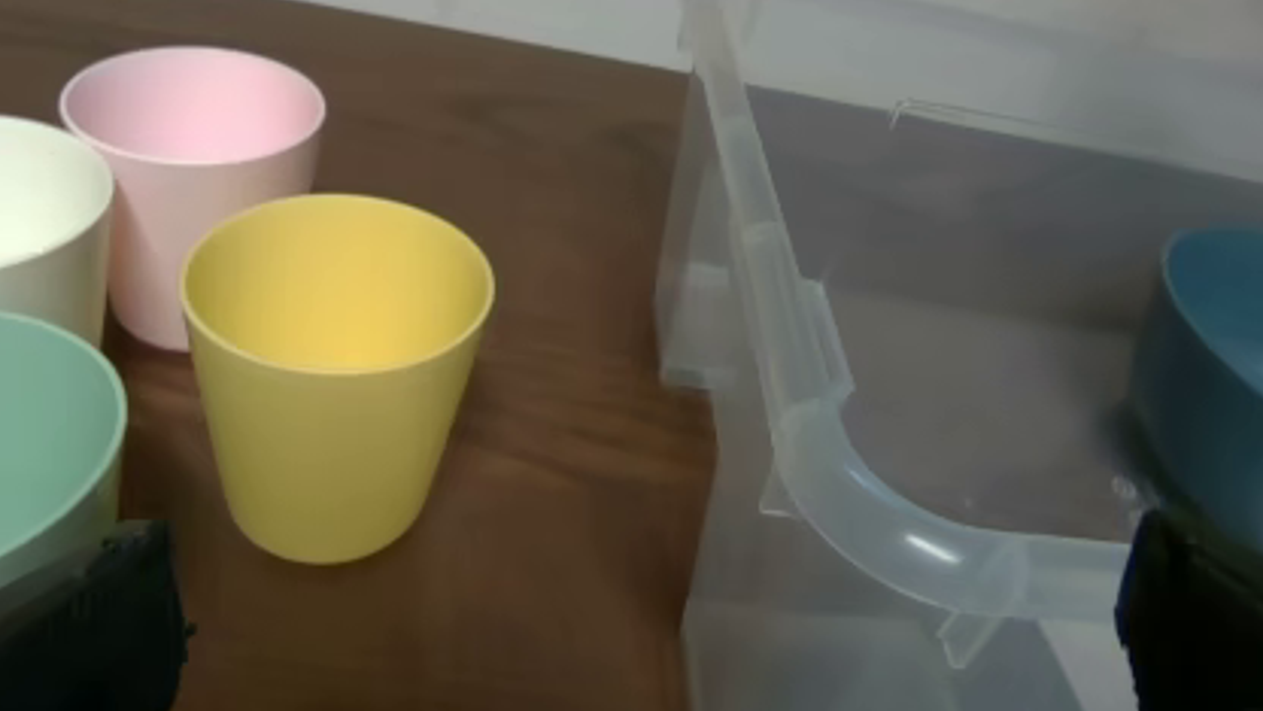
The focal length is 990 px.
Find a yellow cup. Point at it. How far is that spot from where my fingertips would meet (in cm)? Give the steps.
Where the fingertips would meet: at (623, 567), depth ~ 9.5 cm
Yellow cup: at (338, 290), depth ~ 29.3 cm
Forward = object depth - fingertip depth = 29.3 - 9.5 = 19.8 cm
Right of the fingertips ~ -8.7 cm
Down from the fingertips ~ -1.2 cm
Distance = sqrt(forward**2 + right**2 + down**2) = sqrt(19.8**2 + (-8.7)**2 + (-1.2)**2) = 21.7 cm
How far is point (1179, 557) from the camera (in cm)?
7.7
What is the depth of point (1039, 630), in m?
0.169
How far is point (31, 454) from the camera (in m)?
0.227
